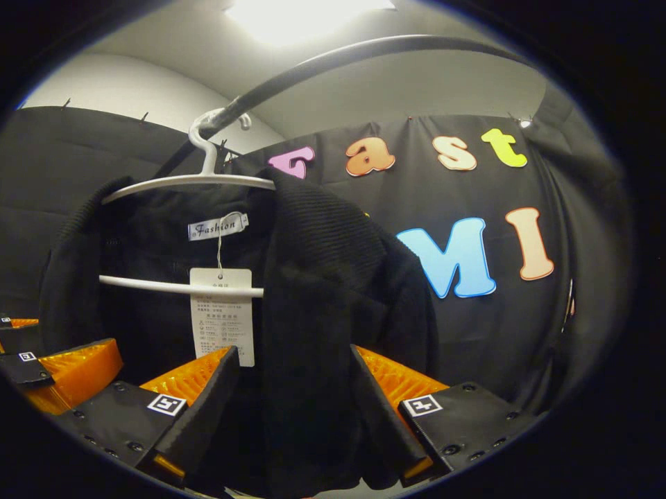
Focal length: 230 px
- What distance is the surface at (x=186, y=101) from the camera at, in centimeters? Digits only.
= 136.6
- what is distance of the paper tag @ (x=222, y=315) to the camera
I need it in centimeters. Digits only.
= 14.5
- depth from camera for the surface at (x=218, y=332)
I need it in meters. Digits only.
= 0.142
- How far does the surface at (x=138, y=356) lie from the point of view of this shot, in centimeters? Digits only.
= 11.3
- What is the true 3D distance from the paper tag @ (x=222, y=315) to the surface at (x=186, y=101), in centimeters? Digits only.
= 249.7
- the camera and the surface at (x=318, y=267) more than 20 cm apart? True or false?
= False.
